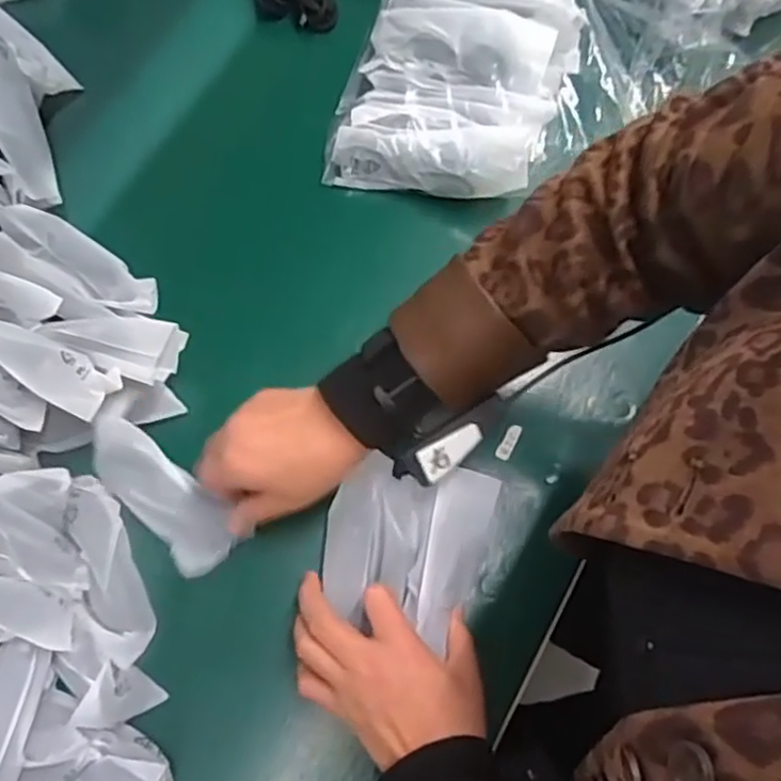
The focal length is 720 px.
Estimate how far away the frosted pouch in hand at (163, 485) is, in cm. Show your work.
Endpoints: (97, 419), (223, 561)
Real size ~ 13.4 cm
Apparent size = sqrt((223 - 97)**2 + (561 - 419)**2) = 190 px
Depth = focal length * real size / apparent size = 720 * 13.4 / 190 = 50.8 cm
